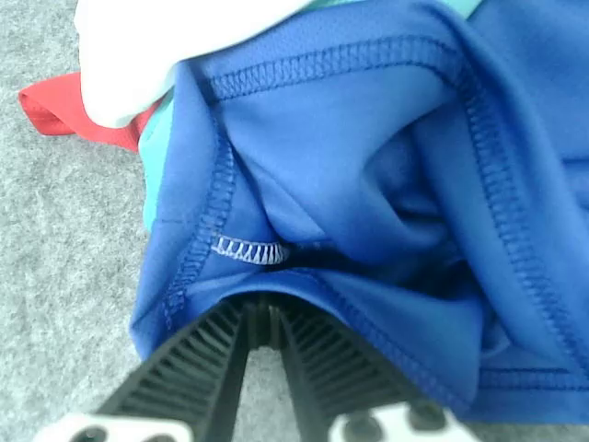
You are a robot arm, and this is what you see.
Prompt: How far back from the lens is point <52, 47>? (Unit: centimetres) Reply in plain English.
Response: The depth of point <52, 47> is 21.3 centimetres.

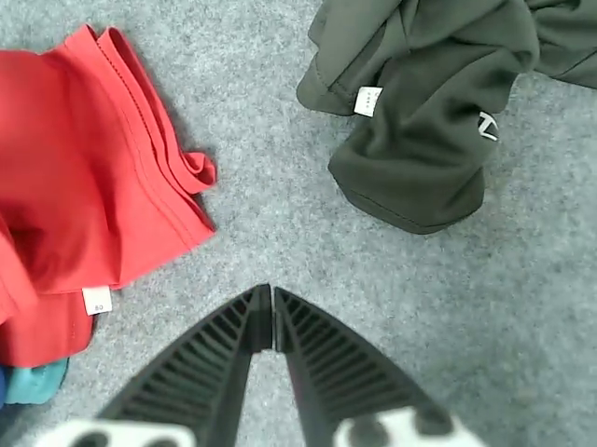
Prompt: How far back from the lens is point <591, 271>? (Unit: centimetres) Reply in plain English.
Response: The depth of point <591, 271> is 23.1 centimetres.

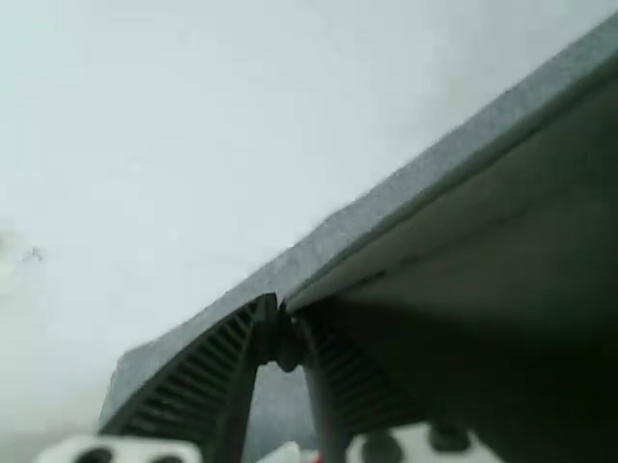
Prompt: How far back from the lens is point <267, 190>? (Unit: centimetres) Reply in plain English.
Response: The depth of point <267, 190> is 44.7 centimetres.

